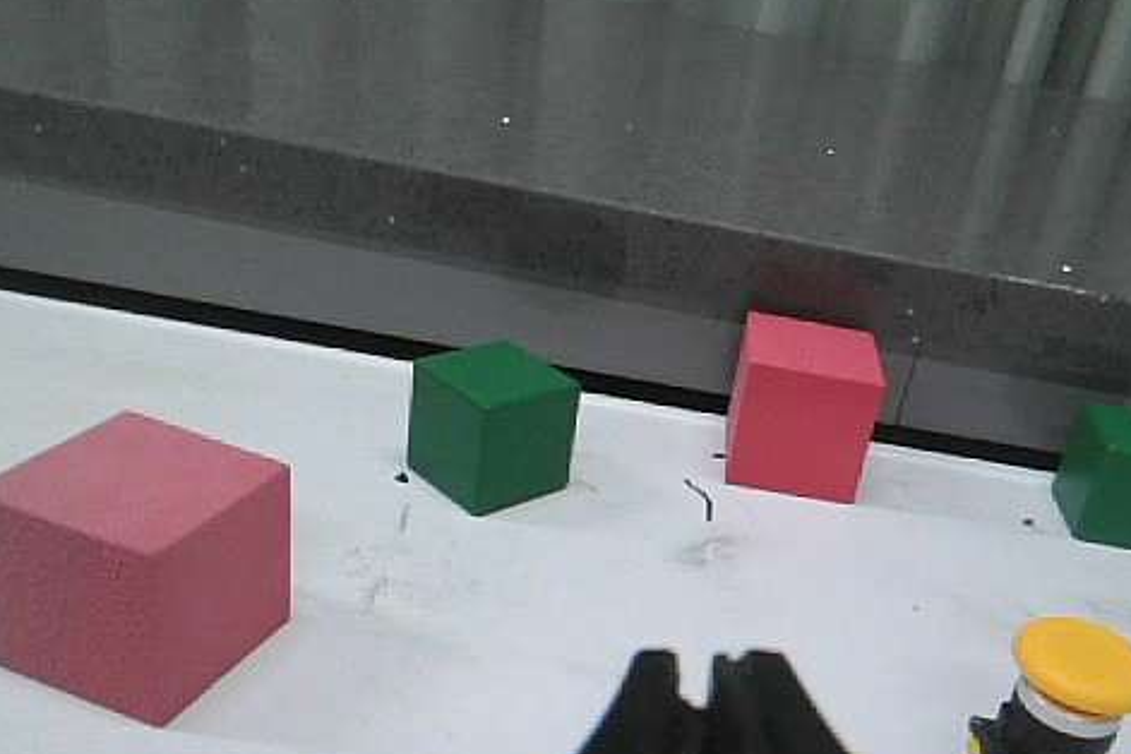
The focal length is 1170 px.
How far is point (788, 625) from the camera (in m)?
0.43
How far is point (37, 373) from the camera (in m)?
0.50
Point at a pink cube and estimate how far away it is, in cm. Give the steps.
Pixel: (130, 546)
Opposite edges: (80, 696), (174, 426)
Span in the image = sqrt((174 - 80)**2 + (696 - 426)**2) = 286 px
True span ~ 8.2 cm
Depth = focal length * true span / span in the image = 1170 * 8.2 / 286 = 33.5 cm
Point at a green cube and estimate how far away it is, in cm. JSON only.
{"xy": [493, 411], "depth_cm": 44.1}
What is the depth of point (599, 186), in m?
0.56
